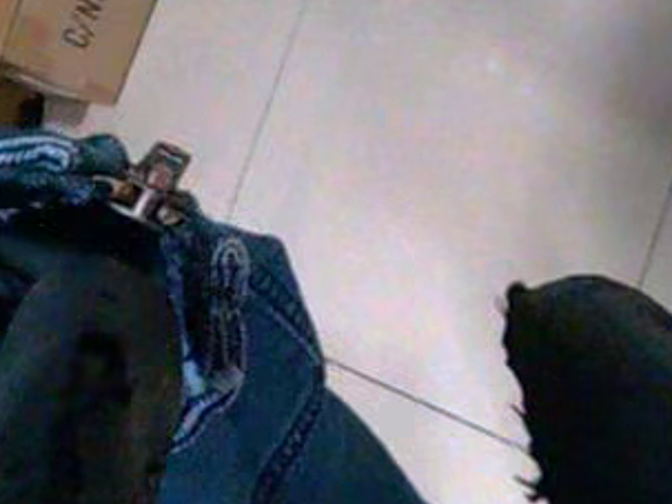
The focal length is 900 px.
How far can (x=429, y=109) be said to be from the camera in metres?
0.972

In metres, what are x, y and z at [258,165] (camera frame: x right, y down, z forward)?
(-0.105, -0.116, 1.170)

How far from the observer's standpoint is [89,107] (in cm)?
160.7

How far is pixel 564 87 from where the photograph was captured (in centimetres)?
85.2

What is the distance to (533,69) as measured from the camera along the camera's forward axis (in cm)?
88.5

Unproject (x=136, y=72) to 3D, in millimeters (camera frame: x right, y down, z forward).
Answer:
(-349, -313, 1507)

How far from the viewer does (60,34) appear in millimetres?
1441

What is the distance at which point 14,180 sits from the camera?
0.331ft

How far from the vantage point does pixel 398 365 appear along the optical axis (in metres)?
0.906

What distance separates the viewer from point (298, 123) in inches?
44.58

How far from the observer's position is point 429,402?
86.9 cm

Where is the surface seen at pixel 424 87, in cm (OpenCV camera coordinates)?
(9.6, -18.3, 98.3)
